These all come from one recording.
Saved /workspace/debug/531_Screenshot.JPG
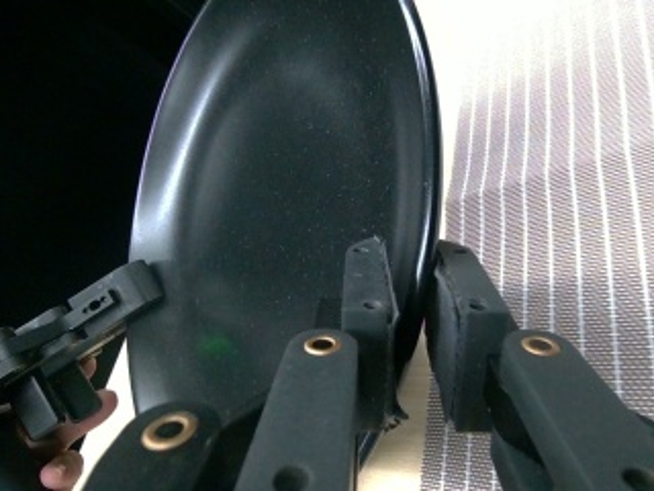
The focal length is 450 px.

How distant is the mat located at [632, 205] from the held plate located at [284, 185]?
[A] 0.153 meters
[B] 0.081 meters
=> A
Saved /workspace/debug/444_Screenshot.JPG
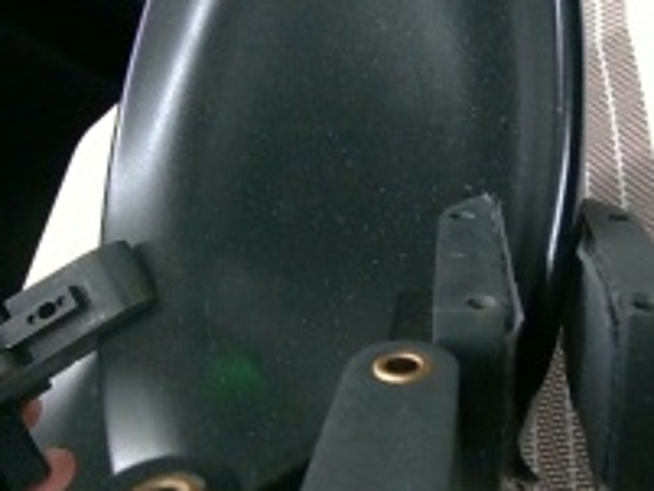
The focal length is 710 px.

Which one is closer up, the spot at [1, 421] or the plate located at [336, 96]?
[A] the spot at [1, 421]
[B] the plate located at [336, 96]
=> B
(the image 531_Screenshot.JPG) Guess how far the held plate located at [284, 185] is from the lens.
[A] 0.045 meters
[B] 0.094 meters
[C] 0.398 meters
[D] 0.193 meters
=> D
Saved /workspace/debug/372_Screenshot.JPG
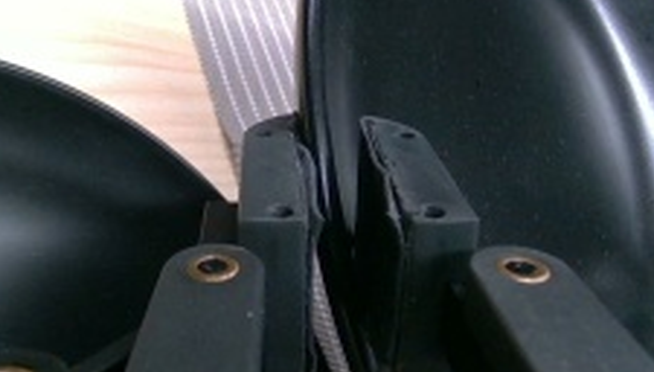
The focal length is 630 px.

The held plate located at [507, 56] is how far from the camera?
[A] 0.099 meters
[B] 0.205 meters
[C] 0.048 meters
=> B
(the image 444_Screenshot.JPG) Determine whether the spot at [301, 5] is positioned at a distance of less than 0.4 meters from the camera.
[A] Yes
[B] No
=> A
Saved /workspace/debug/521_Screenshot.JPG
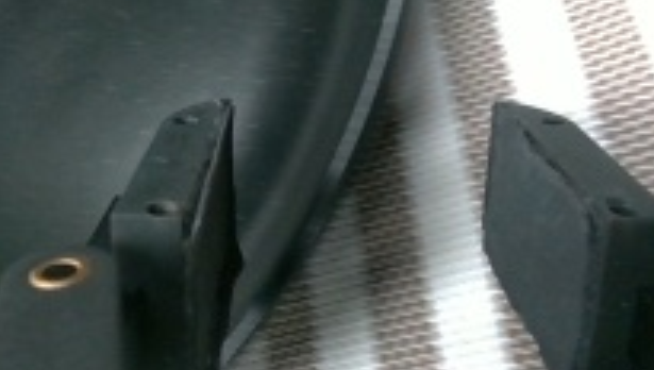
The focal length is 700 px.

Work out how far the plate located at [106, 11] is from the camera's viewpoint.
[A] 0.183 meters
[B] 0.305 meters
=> A
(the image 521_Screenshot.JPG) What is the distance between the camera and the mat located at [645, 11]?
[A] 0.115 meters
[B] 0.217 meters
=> A
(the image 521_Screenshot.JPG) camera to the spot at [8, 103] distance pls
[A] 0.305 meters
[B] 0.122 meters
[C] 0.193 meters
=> C
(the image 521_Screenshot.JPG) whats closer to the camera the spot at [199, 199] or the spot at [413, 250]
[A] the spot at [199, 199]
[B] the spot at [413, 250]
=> A
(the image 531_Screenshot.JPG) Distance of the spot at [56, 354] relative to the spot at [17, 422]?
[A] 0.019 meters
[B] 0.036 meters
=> B
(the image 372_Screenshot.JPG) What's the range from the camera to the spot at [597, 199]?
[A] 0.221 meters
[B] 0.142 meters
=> A
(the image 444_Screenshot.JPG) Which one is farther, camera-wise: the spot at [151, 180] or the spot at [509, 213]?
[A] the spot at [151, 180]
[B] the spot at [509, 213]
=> A
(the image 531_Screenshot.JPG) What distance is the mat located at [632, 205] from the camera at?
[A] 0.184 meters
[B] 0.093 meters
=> A
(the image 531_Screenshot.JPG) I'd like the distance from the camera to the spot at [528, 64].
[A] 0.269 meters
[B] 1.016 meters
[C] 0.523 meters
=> A
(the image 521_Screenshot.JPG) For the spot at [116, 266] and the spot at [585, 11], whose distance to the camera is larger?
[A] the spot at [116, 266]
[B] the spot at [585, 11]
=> B
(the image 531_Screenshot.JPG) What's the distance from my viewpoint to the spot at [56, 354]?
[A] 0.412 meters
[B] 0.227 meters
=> B
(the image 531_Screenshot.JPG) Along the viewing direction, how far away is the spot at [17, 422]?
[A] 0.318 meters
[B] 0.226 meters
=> B
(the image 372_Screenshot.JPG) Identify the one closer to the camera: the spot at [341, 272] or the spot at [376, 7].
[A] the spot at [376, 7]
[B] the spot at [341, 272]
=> B
